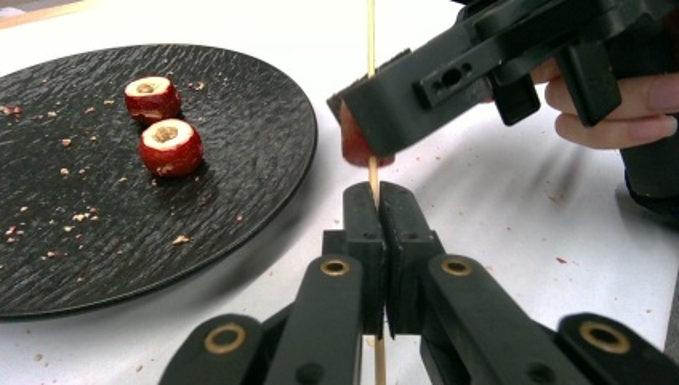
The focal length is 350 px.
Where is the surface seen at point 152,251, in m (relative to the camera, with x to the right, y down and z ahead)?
(-0.078, 0.024, 0.145)

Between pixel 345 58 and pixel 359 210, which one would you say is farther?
pixel 345 58

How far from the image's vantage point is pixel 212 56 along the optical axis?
0.25 m

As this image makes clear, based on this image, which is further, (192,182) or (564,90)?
(192,182)

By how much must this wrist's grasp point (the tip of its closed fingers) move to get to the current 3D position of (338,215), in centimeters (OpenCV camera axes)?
(-1.0, 0.5, 7.1)

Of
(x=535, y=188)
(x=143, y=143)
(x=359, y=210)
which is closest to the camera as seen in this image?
(x=359, y=210)

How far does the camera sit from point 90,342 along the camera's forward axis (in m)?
0.14

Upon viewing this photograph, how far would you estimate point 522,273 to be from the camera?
16.6cm

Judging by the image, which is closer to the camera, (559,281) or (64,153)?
(559,281)

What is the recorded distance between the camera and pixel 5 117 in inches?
7.85

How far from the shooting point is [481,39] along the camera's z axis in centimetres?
9.9

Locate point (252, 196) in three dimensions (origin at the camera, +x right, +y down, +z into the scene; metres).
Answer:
(-0.042, 0.002, 0.167)

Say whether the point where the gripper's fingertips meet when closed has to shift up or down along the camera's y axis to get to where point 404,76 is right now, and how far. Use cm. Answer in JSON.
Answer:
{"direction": "up", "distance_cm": 4.0}

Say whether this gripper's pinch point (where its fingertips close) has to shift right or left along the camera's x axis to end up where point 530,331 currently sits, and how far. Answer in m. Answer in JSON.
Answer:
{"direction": "right", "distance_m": 0.020}

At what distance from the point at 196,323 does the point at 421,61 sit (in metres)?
0.13

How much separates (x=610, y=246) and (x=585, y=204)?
2.9 centimetres

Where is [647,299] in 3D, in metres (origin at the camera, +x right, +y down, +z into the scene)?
(0.142, 0.049, 0.160)

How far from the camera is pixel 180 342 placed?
137 millimetres

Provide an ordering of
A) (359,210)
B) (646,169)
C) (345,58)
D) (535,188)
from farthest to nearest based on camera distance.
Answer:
(345,58) > (535,188) > (646,169) > (359,210)

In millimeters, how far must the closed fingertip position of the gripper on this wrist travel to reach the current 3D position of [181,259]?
80

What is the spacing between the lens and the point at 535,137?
0.24 metres

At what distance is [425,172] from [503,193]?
4.6cm

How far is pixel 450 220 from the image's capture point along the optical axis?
186 mm

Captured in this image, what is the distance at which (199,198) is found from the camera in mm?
172

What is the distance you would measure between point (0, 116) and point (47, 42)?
0.449ft

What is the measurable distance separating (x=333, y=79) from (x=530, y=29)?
199 millimetres

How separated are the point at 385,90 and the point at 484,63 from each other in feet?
0.09
